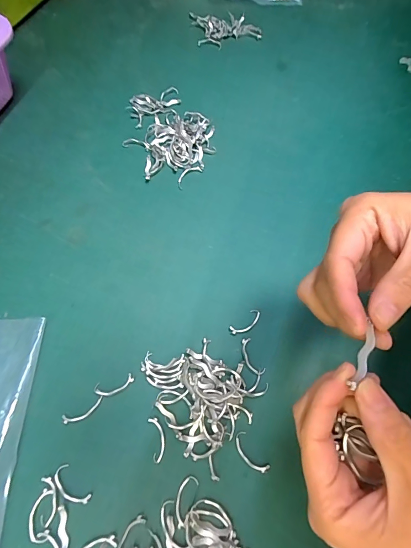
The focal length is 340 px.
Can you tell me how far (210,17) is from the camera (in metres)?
0.518

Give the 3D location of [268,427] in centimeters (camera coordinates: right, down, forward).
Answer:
(5.2, 12.5, 28.0)

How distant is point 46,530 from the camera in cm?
24.4

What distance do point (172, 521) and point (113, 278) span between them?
20.4 centimetres

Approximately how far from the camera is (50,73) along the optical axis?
462mm

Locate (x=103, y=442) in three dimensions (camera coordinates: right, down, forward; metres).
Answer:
(-0.081, 0.133, 0.270)

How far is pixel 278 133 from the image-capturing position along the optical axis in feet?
1.401

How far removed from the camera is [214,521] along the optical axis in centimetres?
25.0

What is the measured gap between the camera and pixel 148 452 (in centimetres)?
26.9

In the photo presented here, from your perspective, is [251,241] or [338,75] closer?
[251,241]

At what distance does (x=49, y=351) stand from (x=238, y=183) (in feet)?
0.858

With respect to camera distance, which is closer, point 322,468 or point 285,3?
point 322,468

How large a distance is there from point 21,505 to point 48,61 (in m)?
0.519

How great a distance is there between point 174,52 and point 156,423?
485 mm

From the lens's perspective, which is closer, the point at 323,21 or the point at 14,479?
the point at 14,479

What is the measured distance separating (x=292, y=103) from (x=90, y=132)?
263 millimetres

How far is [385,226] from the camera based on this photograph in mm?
184

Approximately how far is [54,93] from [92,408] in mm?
394

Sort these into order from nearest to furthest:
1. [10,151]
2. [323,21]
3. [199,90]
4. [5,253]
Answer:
1. [5,253]
2. [10,151]
3. [199,90]
4. [323,21]

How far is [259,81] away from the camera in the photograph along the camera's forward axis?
0.467 m

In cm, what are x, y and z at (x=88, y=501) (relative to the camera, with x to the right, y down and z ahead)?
(-8.6, 16.8, 25.3)

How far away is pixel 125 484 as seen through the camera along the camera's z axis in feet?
0.854

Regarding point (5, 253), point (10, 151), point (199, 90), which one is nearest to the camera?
point (5, 253)
